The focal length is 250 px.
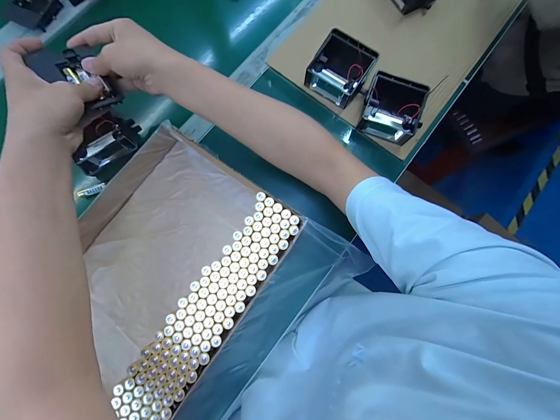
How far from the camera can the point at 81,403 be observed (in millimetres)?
222

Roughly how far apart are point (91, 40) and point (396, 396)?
1.718 ft

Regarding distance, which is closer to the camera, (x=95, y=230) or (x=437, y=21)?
(x=95, y=230)

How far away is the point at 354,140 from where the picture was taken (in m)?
0.431

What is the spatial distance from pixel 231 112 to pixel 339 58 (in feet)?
0.695

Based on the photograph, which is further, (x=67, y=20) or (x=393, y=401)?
(x=67, y=20)

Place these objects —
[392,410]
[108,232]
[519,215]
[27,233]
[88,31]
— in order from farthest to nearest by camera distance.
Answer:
[519,215], [108,232], [88,31], [27,233], [392,410]

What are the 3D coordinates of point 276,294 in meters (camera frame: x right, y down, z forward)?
(-0.005, 0.117, 0.345)

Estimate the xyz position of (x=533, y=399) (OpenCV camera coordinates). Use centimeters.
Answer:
(15.4, 11.5, 15.2)

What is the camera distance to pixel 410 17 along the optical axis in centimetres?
47.7

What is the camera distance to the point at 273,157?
0.358 meters

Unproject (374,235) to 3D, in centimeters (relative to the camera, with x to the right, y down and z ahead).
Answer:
(10.5, 2.9, 27.7)

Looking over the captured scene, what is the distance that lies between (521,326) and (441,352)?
0.056 meters

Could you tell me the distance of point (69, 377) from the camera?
0.224m

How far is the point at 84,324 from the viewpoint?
26.2 centimetres

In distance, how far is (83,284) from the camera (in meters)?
0.273

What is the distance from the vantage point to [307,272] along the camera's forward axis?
1.214ft

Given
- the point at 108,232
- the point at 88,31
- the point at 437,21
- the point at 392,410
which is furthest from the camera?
the point at 437,21

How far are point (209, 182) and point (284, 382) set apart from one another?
0.315m

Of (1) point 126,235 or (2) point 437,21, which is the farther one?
(2) point 437,21

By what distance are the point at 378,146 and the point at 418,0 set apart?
306 mm

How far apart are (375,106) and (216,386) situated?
1.556 feet

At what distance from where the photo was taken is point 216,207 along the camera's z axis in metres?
0.393
